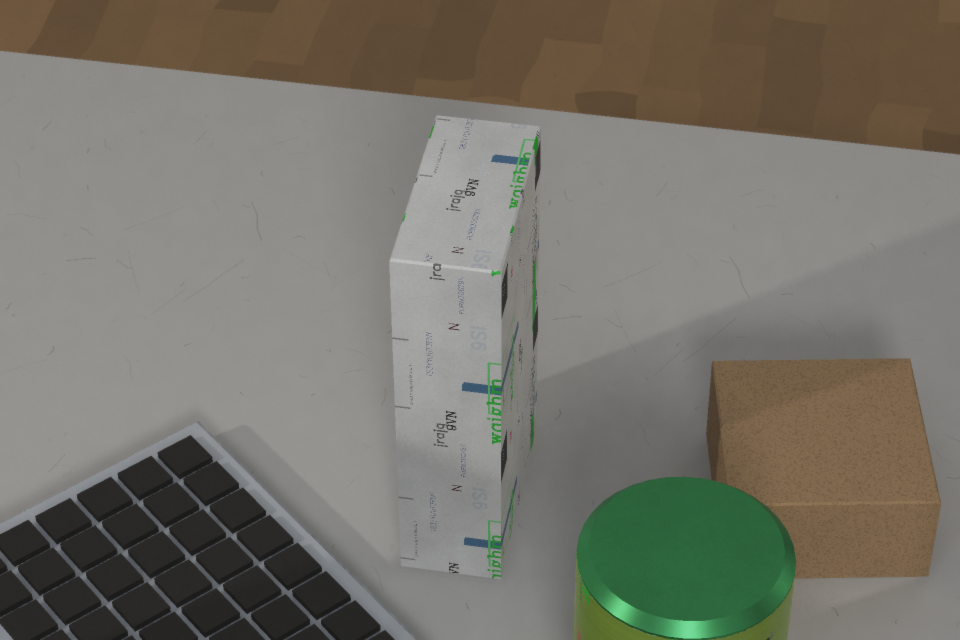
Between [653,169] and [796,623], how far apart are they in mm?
284

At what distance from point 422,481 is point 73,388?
0.191 metres

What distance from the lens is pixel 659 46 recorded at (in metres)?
2.396

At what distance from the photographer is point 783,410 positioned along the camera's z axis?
969 millimetres

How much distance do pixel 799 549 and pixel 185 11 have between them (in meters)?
1.603

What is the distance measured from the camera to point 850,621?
0.944m

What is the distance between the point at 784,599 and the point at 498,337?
142mm

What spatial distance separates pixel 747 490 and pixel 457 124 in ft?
0.586

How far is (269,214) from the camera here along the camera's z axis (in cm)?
112.9

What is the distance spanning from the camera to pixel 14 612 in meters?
0.926

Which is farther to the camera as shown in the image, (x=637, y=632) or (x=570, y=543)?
(x=570, y=543)

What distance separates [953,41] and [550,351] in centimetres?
143.9

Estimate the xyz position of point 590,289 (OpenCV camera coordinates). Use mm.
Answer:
(49, -14, 1089)

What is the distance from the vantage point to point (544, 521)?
0.984 meters

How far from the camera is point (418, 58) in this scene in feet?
7.817

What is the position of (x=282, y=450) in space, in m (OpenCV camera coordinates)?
(-0.082, 0.054, 1.014)

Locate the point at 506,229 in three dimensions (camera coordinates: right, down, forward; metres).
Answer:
(0.009, -0.032, 0.870)

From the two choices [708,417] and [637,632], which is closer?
[637,632]

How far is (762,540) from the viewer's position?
0.826 metres

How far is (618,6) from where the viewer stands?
2.447m

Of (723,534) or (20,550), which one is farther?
(20,550)
